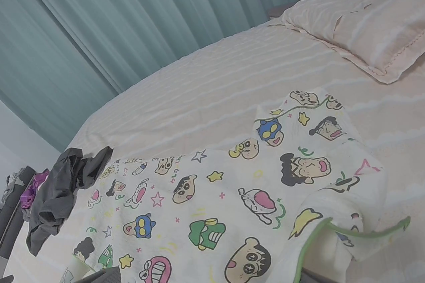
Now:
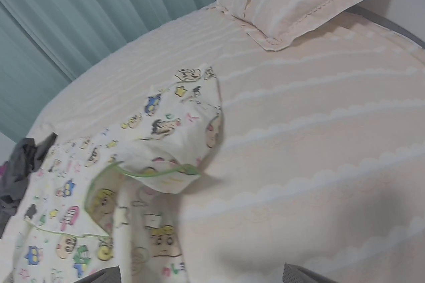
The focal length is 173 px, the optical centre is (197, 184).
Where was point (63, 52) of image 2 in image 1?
[110, 63]
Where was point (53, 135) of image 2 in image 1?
[108, 149]
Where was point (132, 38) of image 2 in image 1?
[185, 53]
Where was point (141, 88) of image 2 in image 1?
[232, 106]
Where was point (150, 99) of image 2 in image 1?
[262, 122]
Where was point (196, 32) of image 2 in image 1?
[275, 48]
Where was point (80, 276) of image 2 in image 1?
out of view
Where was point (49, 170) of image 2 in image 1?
[109, 193]
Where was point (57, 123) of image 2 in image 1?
[109, 135]
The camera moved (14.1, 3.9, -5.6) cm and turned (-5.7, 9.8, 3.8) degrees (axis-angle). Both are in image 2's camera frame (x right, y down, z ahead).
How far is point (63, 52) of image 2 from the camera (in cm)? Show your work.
In image 1: (110, 63)
Lens distortion: too large to triangulate
Estimated depth ≈ 101.1 cm
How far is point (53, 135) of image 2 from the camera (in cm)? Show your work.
In image 1: (108, 149)
Lens distortion: too large to triangulate
Estimated depth ≈ 48.8 cm
